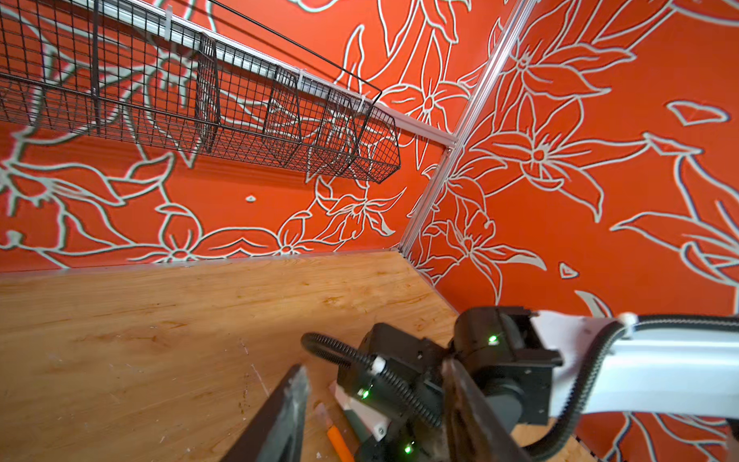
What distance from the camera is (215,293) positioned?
527 millimetres

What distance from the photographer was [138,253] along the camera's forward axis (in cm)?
52.2

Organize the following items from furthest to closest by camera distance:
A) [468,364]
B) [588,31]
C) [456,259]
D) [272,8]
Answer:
[456,259] → [588,31] → [272,8] → [468,364]

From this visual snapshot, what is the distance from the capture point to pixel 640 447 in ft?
1.89

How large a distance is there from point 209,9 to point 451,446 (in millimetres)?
541

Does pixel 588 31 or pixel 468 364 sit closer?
pixel 468 364

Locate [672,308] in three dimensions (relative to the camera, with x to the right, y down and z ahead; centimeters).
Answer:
(59.9, 14.4, 53.5)

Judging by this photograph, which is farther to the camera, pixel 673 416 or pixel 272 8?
pixel 673 416

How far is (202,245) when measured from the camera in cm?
58.8

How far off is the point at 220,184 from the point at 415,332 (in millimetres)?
528

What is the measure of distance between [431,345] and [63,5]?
1.810ft

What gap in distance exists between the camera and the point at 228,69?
439 mm

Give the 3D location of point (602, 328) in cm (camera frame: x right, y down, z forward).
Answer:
(18.1, 7.0, 21.1)

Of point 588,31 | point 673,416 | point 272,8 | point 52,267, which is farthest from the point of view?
point 588,31

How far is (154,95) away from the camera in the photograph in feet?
1.34

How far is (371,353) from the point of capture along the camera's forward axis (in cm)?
24.0

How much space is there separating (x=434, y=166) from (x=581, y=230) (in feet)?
1.42

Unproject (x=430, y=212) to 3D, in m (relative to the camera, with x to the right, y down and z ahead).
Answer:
(0.218, -0.062, 0.959)

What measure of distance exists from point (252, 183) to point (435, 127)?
0.53 m

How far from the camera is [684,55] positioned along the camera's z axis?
0.51m

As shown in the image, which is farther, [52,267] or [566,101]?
[566,101]

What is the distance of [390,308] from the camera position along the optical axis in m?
0.70

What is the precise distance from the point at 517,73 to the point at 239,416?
0.95 metres
